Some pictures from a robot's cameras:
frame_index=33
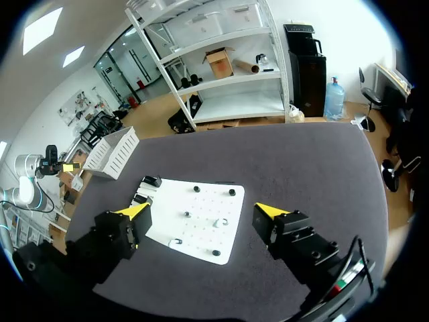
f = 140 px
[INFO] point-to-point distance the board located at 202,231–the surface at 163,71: 1.49 metres
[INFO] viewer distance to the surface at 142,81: 3.39 metres
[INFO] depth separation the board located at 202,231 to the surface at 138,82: 3.22 metres
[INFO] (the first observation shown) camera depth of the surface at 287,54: 1.06 metres
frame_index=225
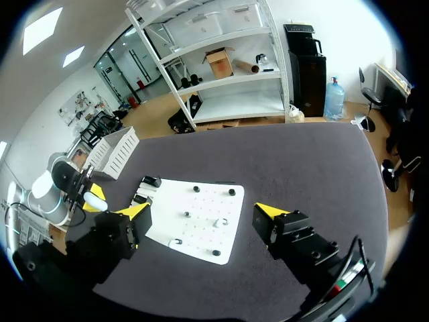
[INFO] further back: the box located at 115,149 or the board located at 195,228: the box
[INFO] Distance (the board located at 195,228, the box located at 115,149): 0.43 metres
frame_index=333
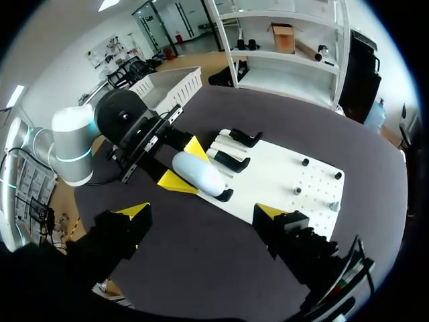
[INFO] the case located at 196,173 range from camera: 0.12 metres
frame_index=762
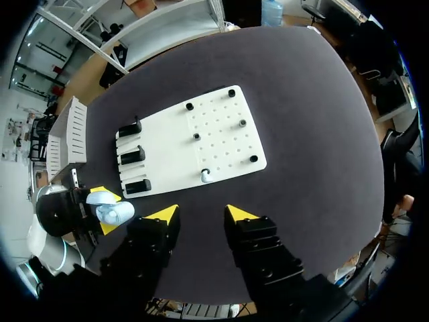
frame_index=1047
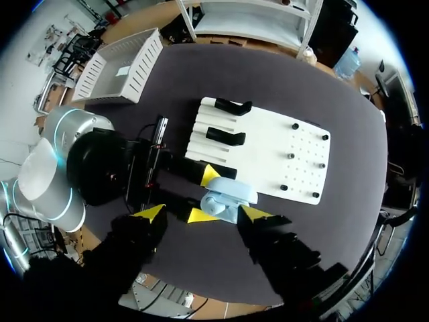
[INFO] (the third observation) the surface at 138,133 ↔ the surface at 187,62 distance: 3.46 metres
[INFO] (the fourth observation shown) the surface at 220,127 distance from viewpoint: 0.24 metres
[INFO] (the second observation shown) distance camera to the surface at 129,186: 0.42 metres
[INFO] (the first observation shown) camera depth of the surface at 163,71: 1.23 metres
